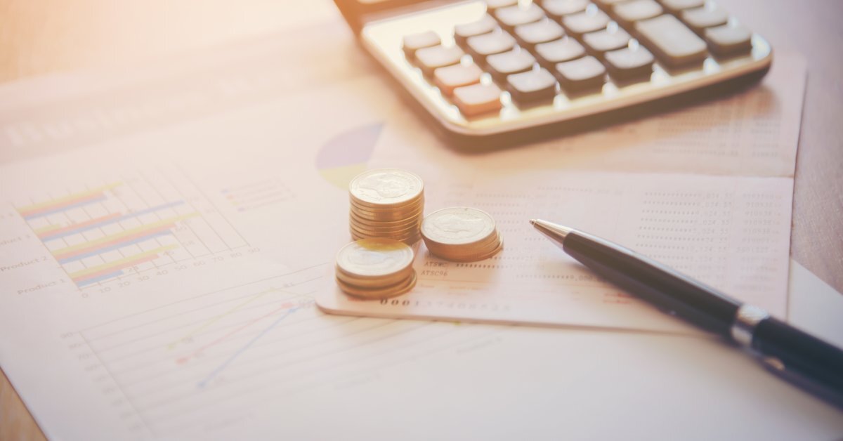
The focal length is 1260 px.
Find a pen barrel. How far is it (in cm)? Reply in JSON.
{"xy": [655, 281], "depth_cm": 38.4}
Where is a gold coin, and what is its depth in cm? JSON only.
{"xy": [378, 291], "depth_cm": 39.5}
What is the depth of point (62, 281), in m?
0.410
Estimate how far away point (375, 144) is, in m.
0.479
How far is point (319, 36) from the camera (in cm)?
55.7
